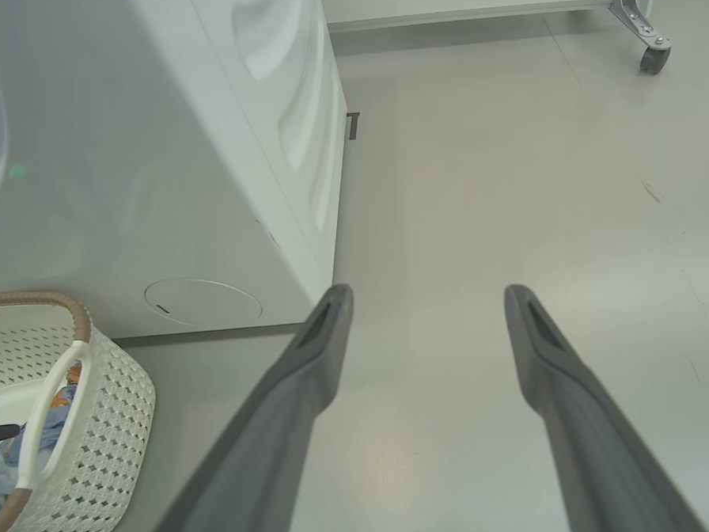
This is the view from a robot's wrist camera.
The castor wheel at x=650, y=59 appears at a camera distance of 28 in.
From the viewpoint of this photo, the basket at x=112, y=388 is 15 in away.
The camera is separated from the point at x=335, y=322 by 4 in.
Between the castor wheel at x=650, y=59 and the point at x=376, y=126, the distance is 22 in.
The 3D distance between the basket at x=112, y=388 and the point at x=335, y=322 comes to 15 in.
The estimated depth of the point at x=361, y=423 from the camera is 16 in.
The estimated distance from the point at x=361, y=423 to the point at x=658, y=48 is 34 in.
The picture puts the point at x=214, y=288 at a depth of 16 in.
